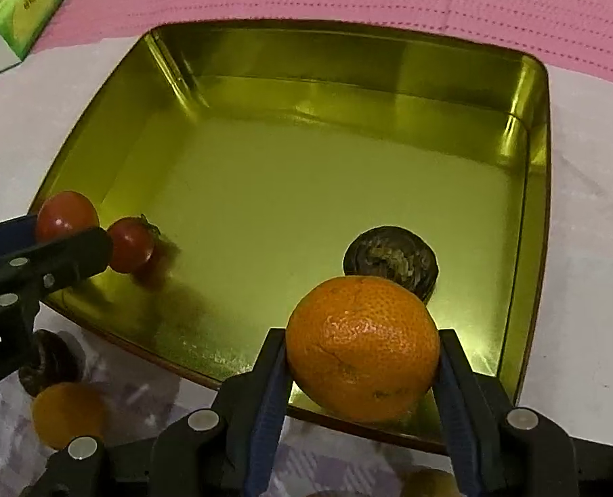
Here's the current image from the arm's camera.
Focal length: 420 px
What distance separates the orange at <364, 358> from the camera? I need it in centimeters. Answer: 9.7 cm
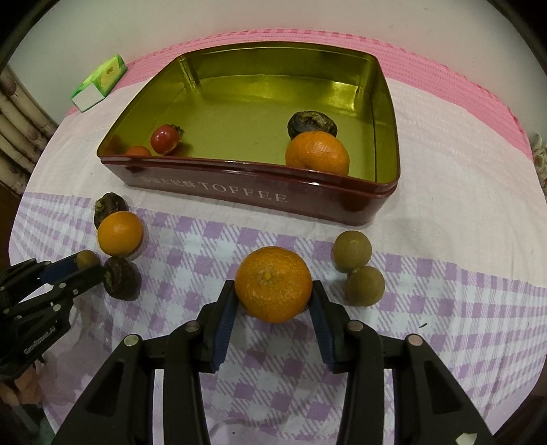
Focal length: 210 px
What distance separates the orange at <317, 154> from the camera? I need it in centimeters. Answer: 11.5 cm
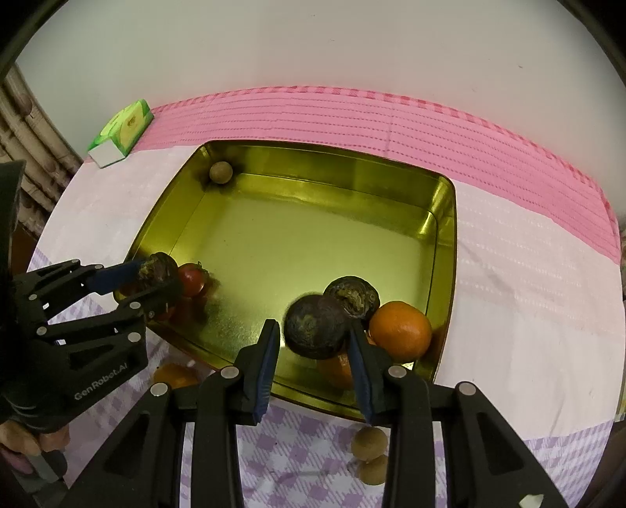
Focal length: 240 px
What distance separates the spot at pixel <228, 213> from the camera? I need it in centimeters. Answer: 22.4 cm
